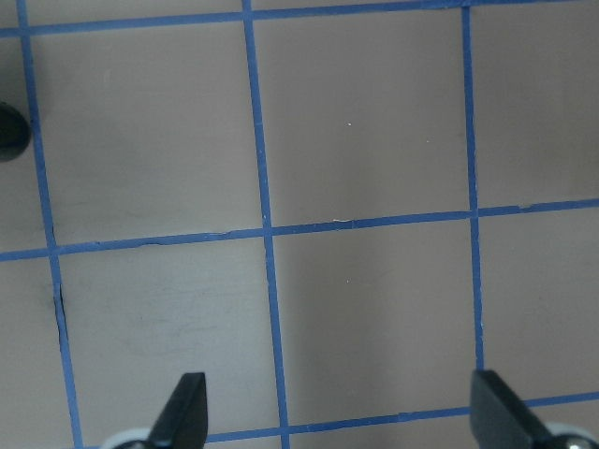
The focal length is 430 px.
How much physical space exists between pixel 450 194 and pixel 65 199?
1.426 ft

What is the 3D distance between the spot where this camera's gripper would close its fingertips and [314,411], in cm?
39.0

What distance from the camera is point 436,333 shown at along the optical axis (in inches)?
20.25

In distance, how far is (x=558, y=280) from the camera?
1.695 feet

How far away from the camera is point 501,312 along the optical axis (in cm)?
51.6

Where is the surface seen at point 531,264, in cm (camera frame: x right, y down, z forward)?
(27.0, 4.8, 51.3)

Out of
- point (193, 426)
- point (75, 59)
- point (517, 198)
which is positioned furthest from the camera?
point (517, 198)

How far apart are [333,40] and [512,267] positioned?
33.5cm

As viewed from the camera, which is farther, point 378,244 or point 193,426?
point 378,244

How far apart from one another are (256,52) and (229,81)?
0.143 ft

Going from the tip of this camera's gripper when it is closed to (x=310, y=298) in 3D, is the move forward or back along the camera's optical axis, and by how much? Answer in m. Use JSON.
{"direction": "forward", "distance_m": 0.342}

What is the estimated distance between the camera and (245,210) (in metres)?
0.490

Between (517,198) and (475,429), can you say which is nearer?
(475,429)

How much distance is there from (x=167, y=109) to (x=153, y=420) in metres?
0.358

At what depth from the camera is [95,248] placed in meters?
0.484

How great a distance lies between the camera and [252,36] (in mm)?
474

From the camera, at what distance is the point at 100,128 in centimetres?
47.4

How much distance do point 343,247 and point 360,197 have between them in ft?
0.199

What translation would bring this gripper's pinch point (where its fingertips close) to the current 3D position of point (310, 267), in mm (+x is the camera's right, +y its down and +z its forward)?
(-4, -8, 339)

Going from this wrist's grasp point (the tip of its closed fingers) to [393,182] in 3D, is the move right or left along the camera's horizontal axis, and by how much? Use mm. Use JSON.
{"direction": "right", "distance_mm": 91}

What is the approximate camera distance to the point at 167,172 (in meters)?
0.482

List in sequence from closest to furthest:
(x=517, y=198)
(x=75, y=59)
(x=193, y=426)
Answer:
(x=193, y=426), (x=75, y=59), (x=517, y=198)

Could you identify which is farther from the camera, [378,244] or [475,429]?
[378,244]

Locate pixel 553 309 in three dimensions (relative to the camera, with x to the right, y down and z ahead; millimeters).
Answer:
(301, 103, 519)

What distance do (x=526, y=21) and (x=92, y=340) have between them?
0.613 meters

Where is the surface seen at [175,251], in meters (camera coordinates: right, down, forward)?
(-0.145, 0.031, 0.490)

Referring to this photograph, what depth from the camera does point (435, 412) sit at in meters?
0.523
